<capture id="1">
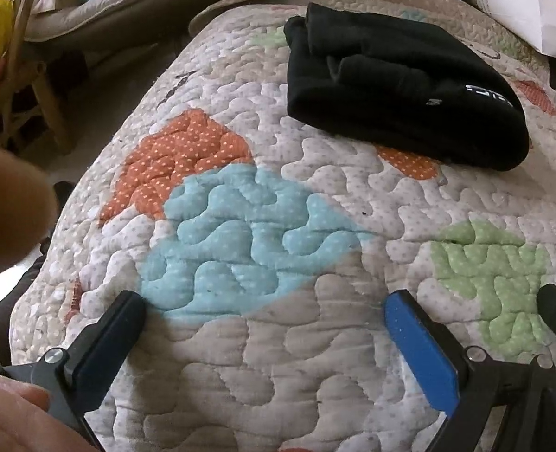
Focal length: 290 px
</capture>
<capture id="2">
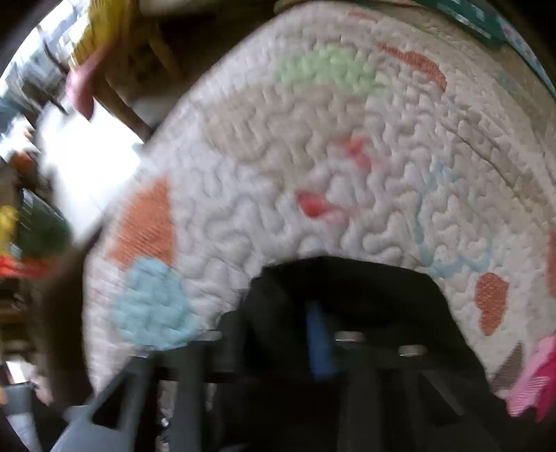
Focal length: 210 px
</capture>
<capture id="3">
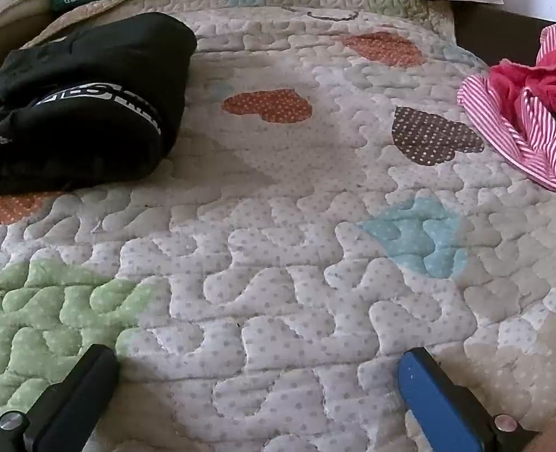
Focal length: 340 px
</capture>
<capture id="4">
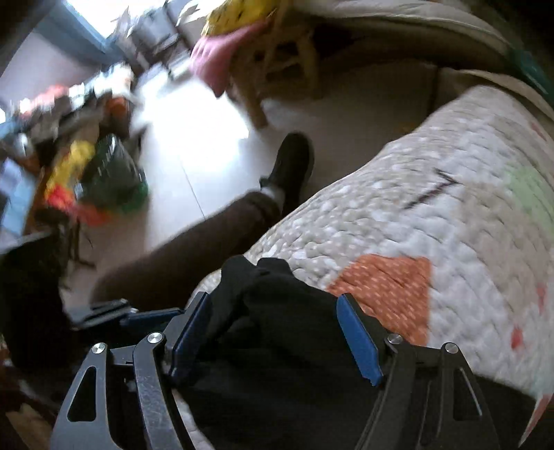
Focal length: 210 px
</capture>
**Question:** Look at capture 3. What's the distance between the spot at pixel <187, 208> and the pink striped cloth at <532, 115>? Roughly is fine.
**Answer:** That's roughly 270 mm.

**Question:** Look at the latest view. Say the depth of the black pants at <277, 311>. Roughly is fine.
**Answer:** Estimated at 111 mm.

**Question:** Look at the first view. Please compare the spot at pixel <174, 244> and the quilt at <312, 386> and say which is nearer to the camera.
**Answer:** The quilt at <312, 386> is closer.

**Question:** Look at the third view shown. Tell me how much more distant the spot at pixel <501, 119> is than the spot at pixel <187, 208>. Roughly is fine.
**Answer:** 63 mm more distance.

